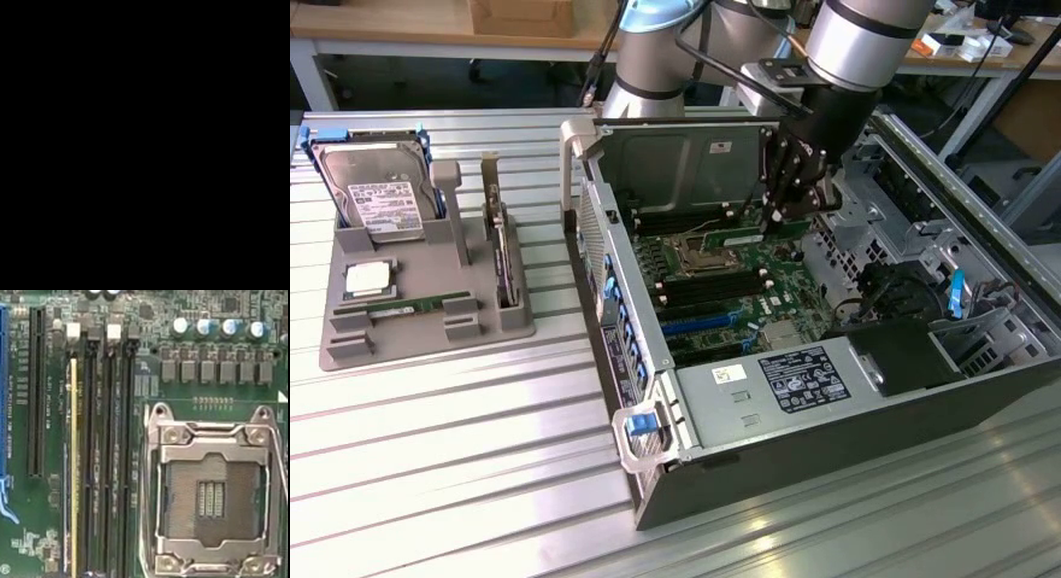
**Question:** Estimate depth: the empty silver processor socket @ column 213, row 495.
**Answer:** 29.3 centimetres

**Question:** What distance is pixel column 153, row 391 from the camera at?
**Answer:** 28.8 centimetres

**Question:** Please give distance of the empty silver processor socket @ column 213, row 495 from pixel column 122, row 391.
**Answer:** 7.4 centimetres

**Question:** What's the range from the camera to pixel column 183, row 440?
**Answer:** 28.9 centimetres

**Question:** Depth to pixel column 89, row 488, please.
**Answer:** 28.2 centimetres

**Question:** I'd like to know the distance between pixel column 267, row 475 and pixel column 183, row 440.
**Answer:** 4.9 centimetres

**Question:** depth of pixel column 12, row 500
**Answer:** 27.6 centimetres

